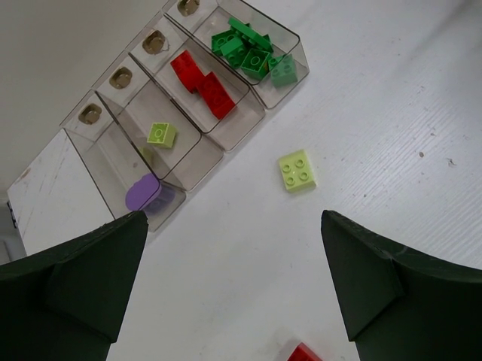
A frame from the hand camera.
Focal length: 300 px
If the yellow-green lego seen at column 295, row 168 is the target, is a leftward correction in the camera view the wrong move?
Yes
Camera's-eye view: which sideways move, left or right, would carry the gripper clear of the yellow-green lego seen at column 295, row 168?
Left
